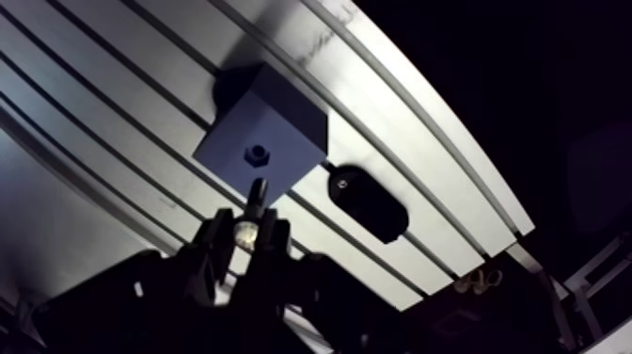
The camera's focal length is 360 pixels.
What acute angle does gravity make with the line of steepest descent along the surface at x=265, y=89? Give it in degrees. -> 0
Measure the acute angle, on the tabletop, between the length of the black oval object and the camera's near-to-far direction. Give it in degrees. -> 52
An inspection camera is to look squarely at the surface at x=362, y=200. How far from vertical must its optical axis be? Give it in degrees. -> 27
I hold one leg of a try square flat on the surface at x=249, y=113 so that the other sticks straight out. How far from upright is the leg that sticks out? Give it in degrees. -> 1
